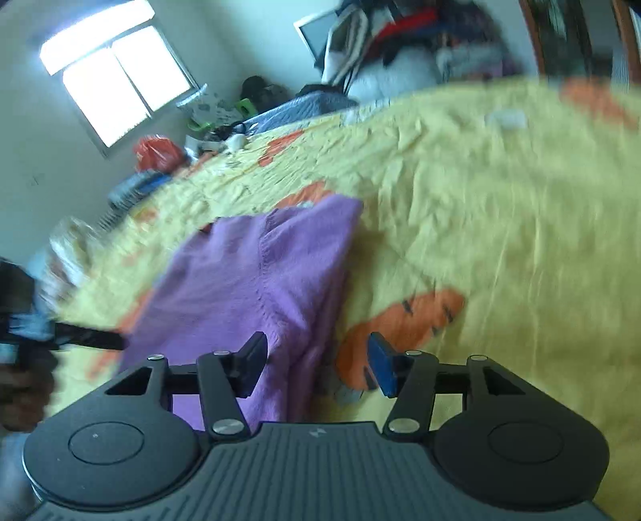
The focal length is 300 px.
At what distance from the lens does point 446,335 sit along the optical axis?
5.86 inches

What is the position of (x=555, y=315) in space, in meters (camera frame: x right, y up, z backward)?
(0.123, -0.023, -0.119)

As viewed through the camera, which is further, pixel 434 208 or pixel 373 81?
pixel 373 81

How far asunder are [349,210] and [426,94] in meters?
0.35

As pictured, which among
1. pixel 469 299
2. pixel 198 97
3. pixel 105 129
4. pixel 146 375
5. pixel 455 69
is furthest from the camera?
pixel 198 97

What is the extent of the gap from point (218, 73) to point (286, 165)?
274.9 cm

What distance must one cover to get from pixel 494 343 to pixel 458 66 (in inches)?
71.92

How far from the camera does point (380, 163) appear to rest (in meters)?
0.32

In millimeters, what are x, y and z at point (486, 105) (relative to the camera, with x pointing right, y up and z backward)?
(223, 219, -310)

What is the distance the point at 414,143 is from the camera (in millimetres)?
317

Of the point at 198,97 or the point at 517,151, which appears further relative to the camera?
the point at 198,97

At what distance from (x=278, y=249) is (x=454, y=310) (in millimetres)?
147

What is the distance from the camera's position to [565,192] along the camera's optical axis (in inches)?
6.36

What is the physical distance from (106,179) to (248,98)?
1433 mm

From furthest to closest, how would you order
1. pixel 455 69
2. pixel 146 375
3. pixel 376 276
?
pixel 455 69, pixel 376 276, pixel 146 375

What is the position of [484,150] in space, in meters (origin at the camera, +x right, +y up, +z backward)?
(0.161, 0.117, -0.243)

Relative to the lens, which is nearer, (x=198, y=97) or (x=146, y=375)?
(x=146, y=375)

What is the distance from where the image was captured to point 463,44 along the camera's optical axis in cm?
117.5

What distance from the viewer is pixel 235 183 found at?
0.55 metres

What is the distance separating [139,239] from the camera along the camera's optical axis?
2.049ft

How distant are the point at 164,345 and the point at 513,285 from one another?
9.70 inches

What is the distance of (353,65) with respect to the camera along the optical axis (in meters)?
1.49

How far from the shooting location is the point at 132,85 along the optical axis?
72.42 inches
